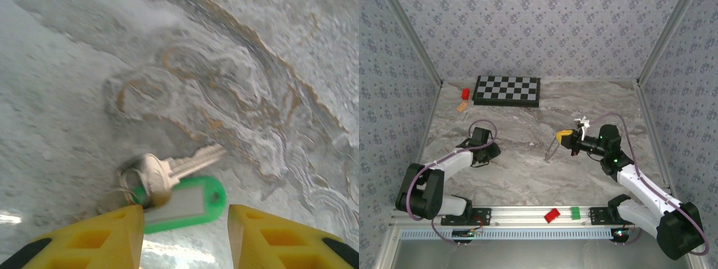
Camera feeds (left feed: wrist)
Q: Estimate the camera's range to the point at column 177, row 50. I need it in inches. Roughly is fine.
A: 4 in
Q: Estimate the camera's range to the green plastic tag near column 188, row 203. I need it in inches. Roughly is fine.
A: 4 in
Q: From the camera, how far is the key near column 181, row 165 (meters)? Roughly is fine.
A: 0.10 m
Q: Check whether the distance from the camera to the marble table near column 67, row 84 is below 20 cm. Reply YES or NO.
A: YES
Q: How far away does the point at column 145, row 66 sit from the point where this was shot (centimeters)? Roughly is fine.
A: 9 cm
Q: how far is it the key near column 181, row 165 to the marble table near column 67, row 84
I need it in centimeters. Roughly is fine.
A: 6 cm
